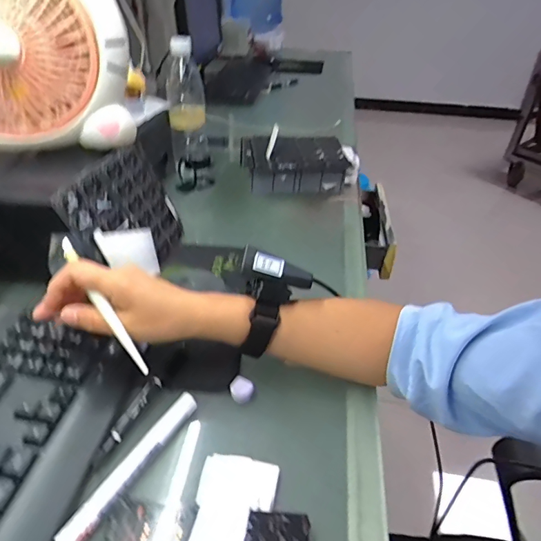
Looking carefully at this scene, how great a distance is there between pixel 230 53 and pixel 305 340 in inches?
63.81

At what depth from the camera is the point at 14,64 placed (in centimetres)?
46.5

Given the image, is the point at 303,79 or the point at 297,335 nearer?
the point at 297,335

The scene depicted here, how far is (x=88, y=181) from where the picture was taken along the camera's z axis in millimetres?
493

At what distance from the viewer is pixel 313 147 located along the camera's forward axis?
0.817 m

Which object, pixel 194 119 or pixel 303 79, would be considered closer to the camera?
pixel 194 119

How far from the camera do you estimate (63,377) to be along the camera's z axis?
1.266 ft

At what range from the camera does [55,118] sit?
0.525m

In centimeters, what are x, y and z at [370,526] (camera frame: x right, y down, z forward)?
(7.7, 19.5, 32.6)

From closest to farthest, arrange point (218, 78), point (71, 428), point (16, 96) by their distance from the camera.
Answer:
1. point (71, 428)
2. point (16, 96)
3. point (218, 78)

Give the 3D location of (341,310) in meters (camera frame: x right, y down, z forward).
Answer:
(0.069, 0.038, 0.412)

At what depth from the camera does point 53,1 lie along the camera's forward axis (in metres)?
0.461

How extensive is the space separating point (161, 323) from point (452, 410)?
0.261 m

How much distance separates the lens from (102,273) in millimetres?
364

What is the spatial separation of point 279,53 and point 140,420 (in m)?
2.178

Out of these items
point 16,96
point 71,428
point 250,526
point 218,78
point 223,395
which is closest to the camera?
point 250,526

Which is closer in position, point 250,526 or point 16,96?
point 250,526

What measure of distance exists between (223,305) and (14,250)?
0.269m

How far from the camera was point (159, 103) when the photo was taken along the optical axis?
756 mm

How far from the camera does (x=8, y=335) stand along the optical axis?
41.2 centimetres

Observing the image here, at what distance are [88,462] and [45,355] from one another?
0.112 m

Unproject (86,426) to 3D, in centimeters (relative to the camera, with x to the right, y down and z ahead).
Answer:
(-15.7, 13.3, 36.4)

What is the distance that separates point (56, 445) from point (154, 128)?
57.9 cm
